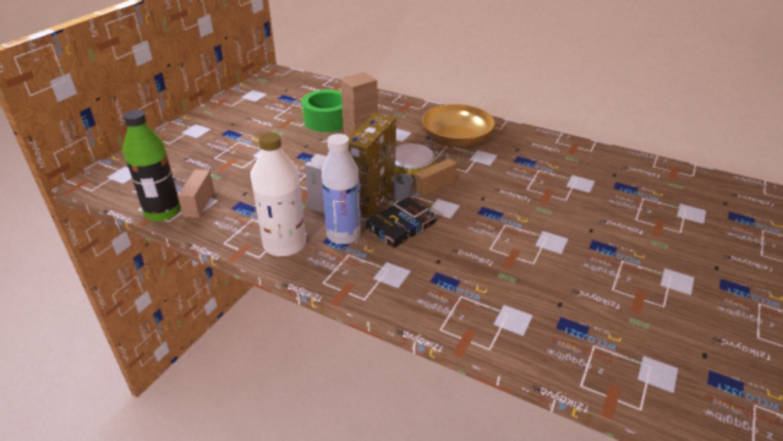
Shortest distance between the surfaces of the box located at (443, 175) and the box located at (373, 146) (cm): 3.8 centimeters
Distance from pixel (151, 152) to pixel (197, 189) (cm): 9.8 centimeters
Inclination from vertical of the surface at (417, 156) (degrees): 90 degrees
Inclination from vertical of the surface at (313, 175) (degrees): 0 degrees
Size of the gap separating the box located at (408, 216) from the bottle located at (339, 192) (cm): 1.0 centimeters
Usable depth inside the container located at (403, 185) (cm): 2.9 centimeters
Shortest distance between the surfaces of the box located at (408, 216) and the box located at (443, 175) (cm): 3.6 centimeters
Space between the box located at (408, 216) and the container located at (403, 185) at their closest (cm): 1.7 centimeters
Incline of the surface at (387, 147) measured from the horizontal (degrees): 90 degrees
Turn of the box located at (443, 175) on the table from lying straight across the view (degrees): 38 degrees
